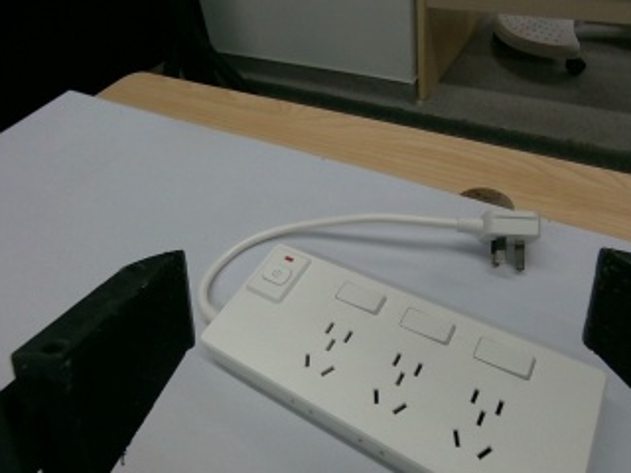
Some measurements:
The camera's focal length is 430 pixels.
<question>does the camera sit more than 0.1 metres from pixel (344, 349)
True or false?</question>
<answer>True.</answer>
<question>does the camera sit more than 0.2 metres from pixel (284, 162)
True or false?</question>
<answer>True.</answer>
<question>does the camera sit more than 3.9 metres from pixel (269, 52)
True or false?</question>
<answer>False.</answer>
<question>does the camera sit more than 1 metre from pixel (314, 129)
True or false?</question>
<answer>False.</answer>
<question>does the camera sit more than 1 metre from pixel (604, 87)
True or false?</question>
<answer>True.</answer>
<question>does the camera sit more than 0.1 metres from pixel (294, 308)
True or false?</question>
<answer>True.</answer>
